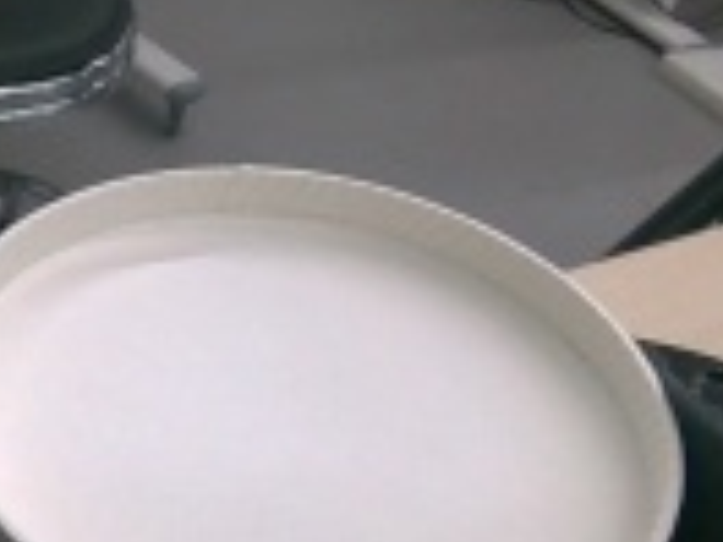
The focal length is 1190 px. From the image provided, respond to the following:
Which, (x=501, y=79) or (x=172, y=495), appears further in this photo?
(x=501, y=79)

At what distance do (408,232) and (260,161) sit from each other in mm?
1603

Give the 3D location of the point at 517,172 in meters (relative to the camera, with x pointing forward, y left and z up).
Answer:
(1.801, -0.213, 0.137)

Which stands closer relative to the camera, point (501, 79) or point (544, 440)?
point (544, 440)

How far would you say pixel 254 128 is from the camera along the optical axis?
1.749 metres

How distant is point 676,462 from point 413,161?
1.698 metres

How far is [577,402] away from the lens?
87mm

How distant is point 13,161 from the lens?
1.564m

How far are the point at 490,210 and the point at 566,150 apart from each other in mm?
240

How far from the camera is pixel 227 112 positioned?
1771 millimetres

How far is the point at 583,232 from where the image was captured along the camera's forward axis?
170.8 centimetres

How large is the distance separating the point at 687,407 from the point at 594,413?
11 mm

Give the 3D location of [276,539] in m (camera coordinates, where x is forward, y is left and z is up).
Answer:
(0.070, 0.005, -0.016)

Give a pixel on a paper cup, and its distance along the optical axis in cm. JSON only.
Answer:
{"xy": [298, 468], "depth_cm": 7.6}

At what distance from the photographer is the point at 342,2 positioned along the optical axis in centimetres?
216.8

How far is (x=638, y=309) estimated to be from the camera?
45.3cm

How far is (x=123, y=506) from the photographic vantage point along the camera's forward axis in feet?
0.229
